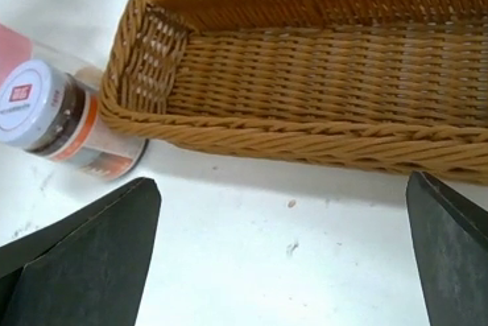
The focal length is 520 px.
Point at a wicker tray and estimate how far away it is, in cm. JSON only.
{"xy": [416, 89], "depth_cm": 30.8}
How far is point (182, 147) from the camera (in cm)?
38.1
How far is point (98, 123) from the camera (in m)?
0.360
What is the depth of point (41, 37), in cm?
54.7
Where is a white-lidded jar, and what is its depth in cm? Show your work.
Position in the image: (46, 115)
Endpoints: (50, 158), (89, 88)
Span in the image = sqrt((89 - 50)^2 + (158 - 88)^2) = 80 px
Actual span: about 5.4 cm
Depth = focal length * actual span / span in the image = 520 * 5.4 / 80 = 35.1 cm
